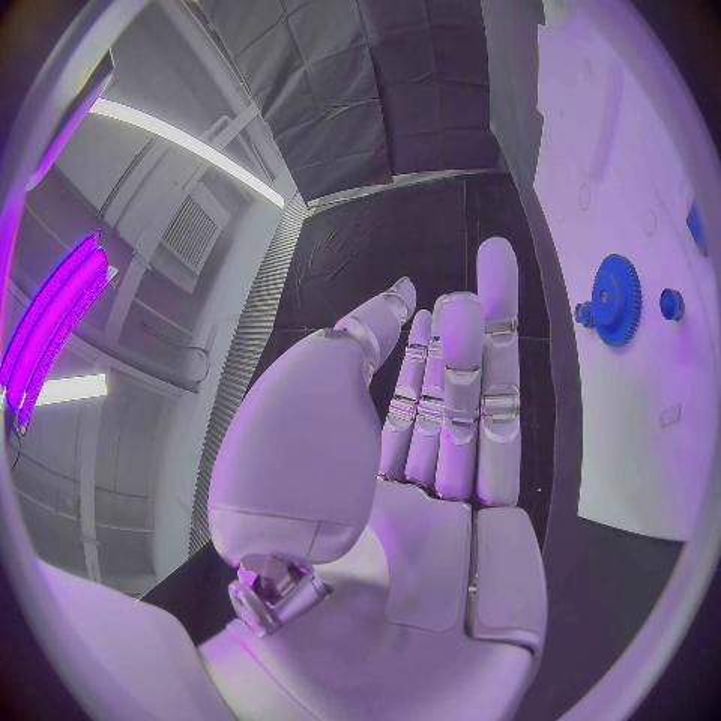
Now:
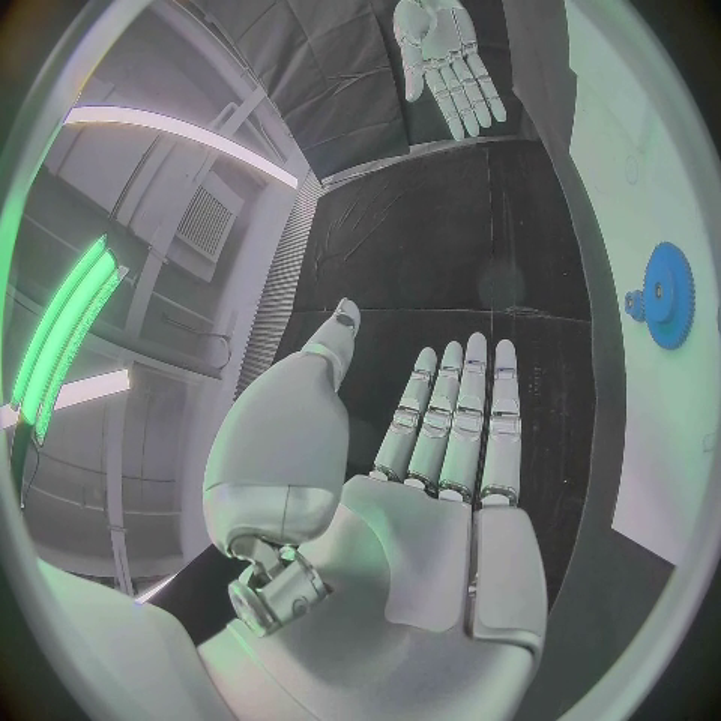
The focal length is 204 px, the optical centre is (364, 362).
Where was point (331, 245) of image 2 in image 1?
[313, 266]
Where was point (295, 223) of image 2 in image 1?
[279, 241]
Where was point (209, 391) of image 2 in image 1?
[186, 404]
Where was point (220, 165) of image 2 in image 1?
[209, 177]
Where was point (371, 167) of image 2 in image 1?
[356, 193]
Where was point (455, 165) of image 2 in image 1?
[435, 196]
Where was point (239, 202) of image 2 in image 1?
[225, 215]
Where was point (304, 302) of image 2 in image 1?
[285, 320]
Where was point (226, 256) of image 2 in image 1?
[209, 268]
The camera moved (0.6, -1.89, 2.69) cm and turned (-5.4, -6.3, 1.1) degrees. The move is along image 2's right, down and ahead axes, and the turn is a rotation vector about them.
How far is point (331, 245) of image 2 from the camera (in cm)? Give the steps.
In image 1: (313, 266)
Lens distortion: too large to triangulate
Depth ~ 107.3 cm
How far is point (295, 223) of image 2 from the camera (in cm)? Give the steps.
In image 1: (279, 241)
Lens distortion: too large to triangulate
Depth ~ 140.1 cm
